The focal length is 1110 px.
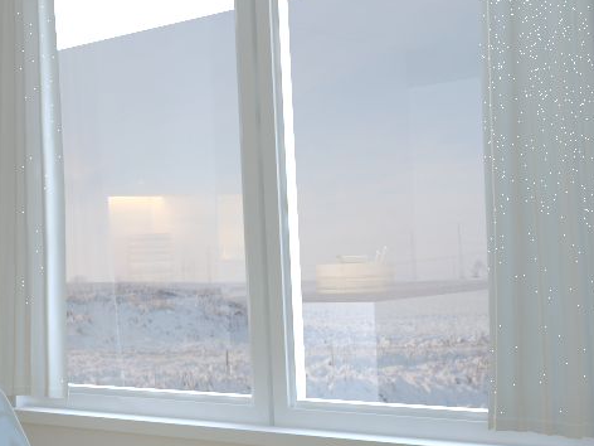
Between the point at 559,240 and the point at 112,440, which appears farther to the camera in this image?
the point at 112,440

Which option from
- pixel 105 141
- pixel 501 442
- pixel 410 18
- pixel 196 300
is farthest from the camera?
pixel 105 141

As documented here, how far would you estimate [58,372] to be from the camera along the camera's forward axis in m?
4.47

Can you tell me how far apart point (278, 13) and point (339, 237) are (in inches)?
32.9

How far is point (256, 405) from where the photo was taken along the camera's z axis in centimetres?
401

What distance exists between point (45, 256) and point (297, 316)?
3.89ft

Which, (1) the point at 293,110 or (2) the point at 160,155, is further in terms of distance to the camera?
(2) the point at 160,155

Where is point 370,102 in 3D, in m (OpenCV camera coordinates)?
(0.25, -0.40, 3.73)

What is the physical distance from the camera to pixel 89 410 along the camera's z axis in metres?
4.55

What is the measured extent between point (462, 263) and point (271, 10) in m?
1.16

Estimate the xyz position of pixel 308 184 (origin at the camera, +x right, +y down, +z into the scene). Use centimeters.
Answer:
(4, -13, 389)

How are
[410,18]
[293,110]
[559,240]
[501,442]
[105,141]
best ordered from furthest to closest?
[105,141] > [293,110] > [410,18] > [501,442] > [559,240]

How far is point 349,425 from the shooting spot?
376 centimetres

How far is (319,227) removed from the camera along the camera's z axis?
12.7 feet

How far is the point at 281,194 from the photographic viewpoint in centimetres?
395

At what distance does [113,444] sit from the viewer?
438 cm

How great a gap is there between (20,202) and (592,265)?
248 cm

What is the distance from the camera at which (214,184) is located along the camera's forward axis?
417 centimetres

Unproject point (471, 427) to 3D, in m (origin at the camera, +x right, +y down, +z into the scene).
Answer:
(0.53, 0.63, 3.48)

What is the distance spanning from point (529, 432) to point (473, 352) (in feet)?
0.98

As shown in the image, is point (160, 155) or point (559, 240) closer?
point (559, 240)

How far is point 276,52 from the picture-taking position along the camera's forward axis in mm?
3961

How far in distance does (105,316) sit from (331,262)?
1171mm
